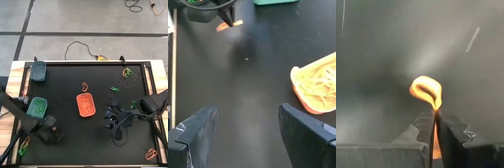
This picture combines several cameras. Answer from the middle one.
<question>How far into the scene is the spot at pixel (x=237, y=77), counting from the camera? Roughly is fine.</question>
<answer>~41 centimetres</answer>
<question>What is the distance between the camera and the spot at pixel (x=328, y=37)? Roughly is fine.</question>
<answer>~42 centimetres</answer>
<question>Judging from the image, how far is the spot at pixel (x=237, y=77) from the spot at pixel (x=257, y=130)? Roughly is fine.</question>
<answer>~14 centimetres</answer>
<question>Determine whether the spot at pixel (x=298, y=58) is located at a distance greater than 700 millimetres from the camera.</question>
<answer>No</answer>
